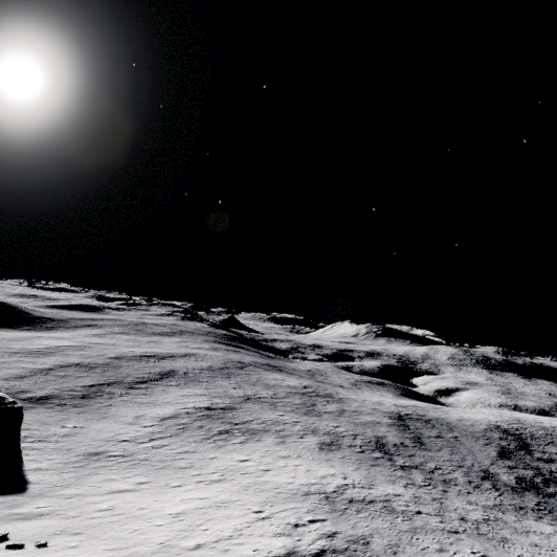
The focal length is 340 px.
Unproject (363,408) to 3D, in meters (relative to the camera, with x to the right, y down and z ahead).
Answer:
(14.72, 22.81, 60.06)

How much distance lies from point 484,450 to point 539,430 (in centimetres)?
2415

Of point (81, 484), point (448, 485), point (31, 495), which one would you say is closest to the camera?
point (31, 495)

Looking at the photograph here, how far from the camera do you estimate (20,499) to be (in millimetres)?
21205

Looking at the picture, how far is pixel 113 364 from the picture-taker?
69644 mm

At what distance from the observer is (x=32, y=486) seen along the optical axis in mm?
23834

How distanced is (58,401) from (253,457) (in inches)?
1222

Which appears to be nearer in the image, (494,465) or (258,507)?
(258,507)

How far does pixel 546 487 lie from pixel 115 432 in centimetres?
4896

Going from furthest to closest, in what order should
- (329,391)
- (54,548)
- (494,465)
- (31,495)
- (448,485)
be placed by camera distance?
(329,391)
(494,465)
(448,485)
(31,495)
(54,548)

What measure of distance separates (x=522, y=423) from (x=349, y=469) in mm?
53736

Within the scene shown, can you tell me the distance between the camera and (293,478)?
28561 millimetres

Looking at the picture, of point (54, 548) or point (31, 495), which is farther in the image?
point (31, 495)

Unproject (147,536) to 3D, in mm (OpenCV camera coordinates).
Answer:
(-6624, 12953, 17349)

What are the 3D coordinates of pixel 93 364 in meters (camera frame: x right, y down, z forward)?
(-37.55, 17.65, 67.98)

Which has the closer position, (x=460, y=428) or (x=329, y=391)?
(x=460, y=428)

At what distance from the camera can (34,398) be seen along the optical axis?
4654cm

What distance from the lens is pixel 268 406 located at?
53638mm

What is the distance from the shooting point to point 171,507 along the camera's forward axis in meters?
21.3

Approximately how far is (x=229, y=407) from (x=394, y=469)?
80.0 feet

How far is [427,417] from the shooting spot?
61438mm

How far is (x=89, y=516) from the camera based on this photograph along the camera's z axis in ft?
63.4

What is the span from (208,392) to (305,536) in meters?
41.6
